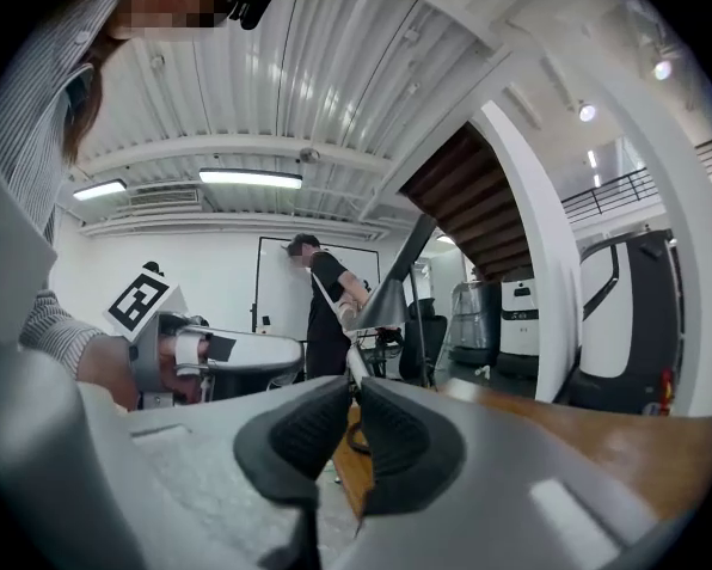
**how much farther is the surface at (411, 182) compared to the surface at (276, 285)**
2.8 feet.

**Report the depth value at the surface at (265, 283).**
4.4 feet.

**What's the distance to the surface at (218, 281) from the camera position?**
8.0 feet.

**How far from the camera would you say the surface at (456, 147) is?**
4.9 feet.

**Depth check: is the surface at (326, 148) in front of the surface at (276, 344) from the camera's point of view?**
No.

